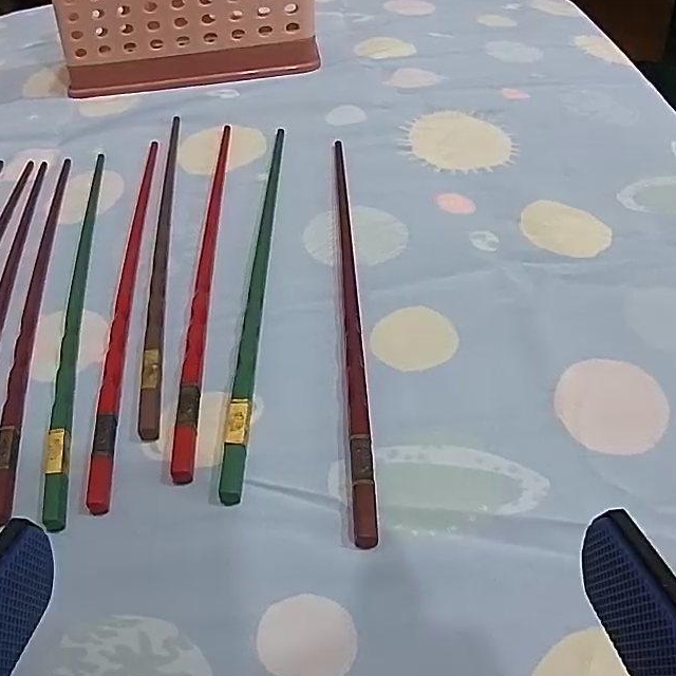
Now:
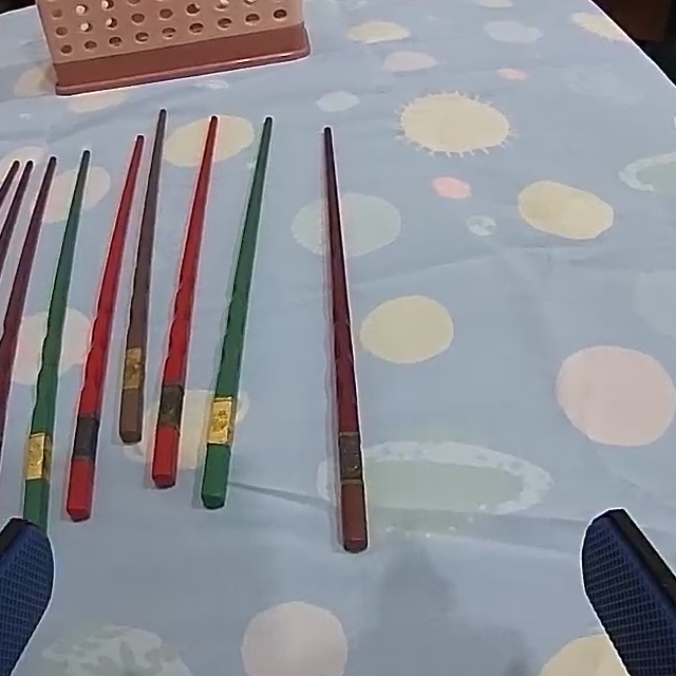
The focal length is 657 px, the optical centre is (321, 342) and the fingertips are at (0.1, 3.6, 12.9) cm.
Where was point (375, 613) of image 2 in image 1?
[383, 606]
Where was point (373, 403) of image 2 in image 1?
[382, 408]
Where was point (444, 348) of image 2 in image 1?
[448, 357]
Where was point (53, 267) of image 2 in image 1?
[70, 268]
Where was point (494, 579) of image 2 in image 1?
[495, 576]
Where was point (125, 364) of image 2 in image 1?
[142, 365]
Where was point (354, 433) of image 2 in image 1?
[365, 436]
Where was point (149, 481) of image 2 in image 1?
[167, 477]
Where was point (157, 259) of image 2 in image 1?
[173, 263]
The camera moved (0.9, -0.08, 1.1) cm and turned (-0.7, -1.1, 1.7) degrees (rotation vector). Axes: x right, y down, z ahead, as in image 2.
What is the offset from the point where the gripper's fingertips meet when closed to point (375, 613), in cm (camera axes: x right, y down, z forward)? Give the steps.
Match in image 1: (383, 606)
Lens distortion: large, but it has little effect on this depth
Corrected for the turn = (383, 606) rotated by (0.7, 1.1, -1.7) degrees = (403, 595)
Parallax in x = 403 − 375 = 28 px
Pixels from centre = 403 − 321 = 82 px
Depth = (focal length × move right − pixels from centre × move ahead) / parallax = (657 × 0.9 − 82 × 1.1) / 28 = (591.3 − 90.2) / 28 = 501.1 / 28 = 17.9 cm
Right of the camera ≈ 1.6 cm
Down from the camera ≈ 7.9 cm
Offset = (right, down, depth) − fingertips = (1.6, 7.9, 17.9) − (0.1, 3.6, 12.9) = (1.5, 4.3, 5.0) cm
Would closing now pinch that exact spot? no
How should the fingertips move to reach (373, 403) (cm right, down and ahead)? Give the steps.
Match in image 1: (382, 408)
Lens distortion: small
Corrected for the turn = (382, 408) rotated by (0.7, 1.1, -1.7) degrees = (396, 398)
Parallax in x = 396 − 373 = 23 px
Pixels from centre = 396 − 321 = 75 px
Depth = (focal length × move right − pixels from centre × move ahead) / parallax = (657 × 0.9 − 75 × 1.1) / 23 = (591.3 − 82.5) / 23 = 508.8 / 23 = 22.1 cm
Right of the camera = (x − centre x) × depth / focal length = (373 − 321) × 22.1 / 657 = 1.7 cm
Down from the camera = (y − centre y) × depth / focal length = (403 − 342) × 22.1 / 657 = 2.1 cm
Offset = (right, down, depth) − fingertips = (1.7, 2.1, 22.1) − (0.1, 3.6, 12.9) = (1.6, -1.5, 9.2) cm
Would closing now pinch that exact spot? no
